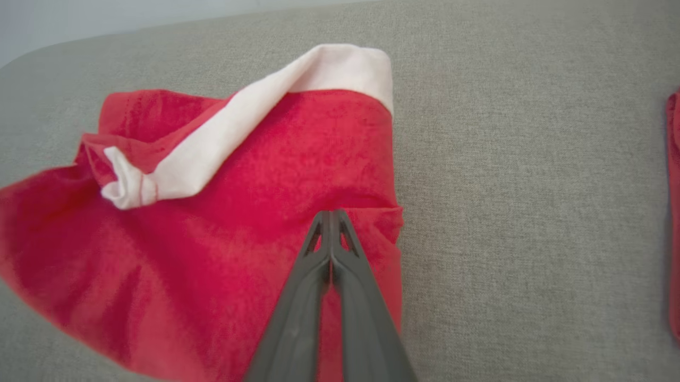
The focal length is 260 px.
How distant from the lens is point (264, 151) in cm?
11.8

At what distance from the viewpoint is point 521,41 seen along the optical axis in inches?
7.85

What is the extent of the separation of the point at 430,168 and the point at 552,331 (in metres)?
0.098

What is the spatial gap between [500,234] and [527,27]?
0.619 ft

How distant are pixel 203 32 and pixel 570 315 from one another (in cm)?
36.7

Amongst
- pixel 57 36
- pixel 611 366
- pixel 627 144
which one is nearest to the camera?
pixel 611 366

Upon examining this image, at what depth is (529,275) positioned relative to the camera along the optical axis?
12.5cm

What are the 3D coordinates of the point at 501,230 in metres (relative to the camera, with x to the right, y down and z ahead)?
(0.086, 0.022, 0.135)

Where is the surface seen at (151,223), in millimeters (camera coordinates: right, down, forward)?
(-90, 16, 123)

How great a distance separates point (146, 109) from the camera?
0.420ft

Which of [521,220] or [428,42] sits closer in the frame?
[521,220]

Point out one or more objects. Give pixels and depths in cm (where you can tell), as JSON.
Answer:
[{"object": "band", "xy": [237, 120]}, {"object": "garment", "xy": [239, 239], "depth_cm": 11.8}]

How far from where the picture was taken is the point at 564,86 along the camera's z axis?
0.173m

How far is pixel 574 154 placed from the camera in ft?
0.489

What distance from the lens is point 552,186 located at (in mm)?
142

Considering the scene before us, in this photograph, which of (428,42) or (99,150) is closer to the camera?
(99,150)

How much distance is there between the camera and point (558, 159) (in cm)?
14.9

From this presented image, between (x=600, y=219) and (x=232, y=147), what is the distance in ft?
0.623
